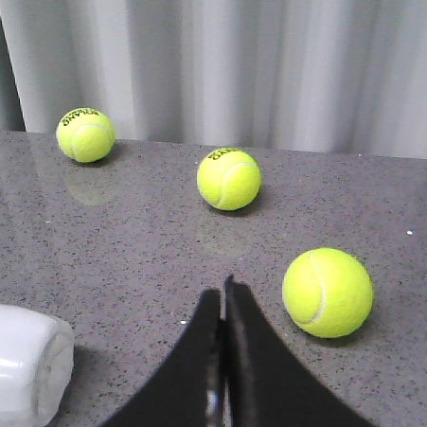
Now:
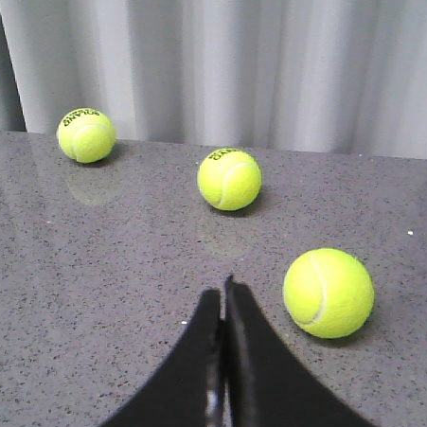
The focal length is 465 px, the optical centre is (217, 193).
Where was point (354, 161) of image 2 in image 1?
[353, 161]
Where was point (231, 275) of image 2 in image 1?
[231, 274]
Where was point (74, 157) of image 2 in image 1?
[73, 157]
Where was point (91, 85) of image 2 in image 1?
[90, 85]
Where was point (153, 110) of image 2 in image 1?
[153, 110]
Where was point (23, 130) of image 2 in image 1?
[22, 130]
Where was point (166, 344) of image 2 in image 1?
[165, 343]
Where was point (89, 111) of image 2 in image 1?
[88, 111]
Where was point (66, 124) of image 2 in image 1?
[65, 124]
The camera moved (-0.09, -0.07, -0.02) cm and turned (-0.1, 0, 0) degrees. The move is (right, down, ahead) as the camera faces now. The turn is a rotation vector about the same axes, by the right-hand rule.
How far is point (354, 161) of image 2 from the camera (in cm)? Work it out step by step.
Match in image 1: (353, 161)
Lens distortion: small
Corrected for the turn = (353, 161) rotated by (0.1, 0, 0) degrees = (353, 160)
Shift in x = 353 - 354 = -1 px, too small to triangulate
Depth by eye ≈ 60.9 cm
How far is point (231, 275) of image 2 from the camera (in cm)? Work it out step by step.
Match in image 1: (231, 274)
Lens distortion: small
Corrected for the turn = (231, 274) rotated by (0.1, 0, 0) degrees = (231, 273)
Shift in y = 273 - 275 = -2 px, too small to triangulate
Depth by eye ≈ 41.5 cm
